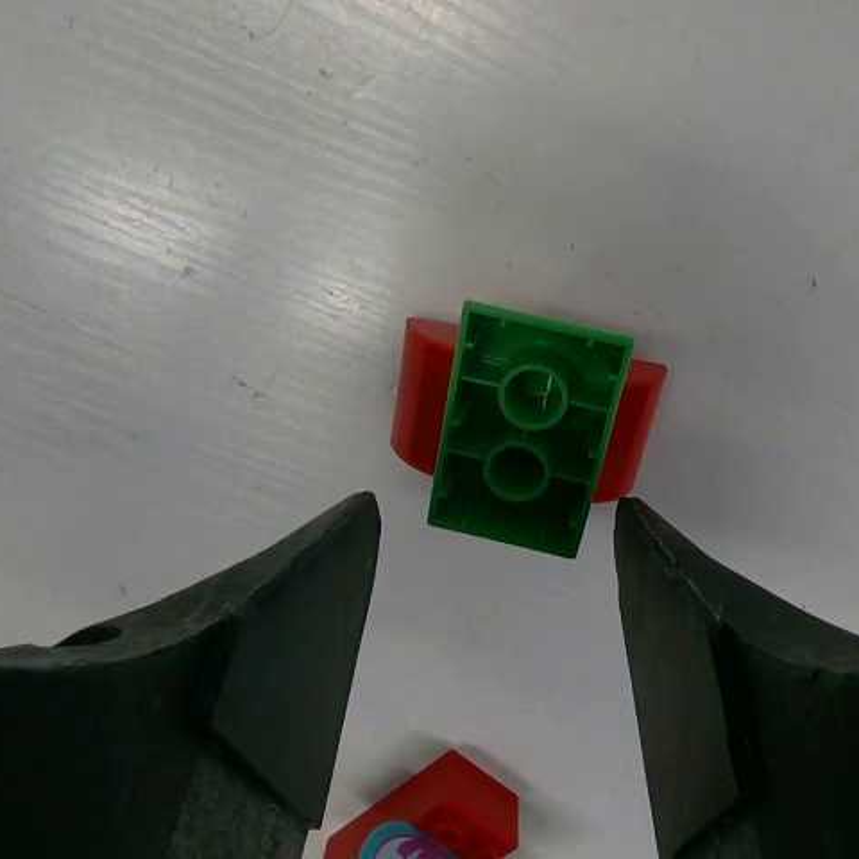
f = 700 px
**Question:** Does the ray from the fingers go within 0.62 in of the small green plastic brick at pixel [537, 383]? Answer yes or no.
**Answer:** No.

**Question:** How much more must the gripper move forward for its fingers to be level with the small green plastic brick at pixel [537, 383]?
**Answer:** 1.0 cm.

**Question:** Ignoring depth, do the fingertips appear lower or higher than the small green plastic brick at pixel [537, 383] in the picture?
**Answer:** Lower.

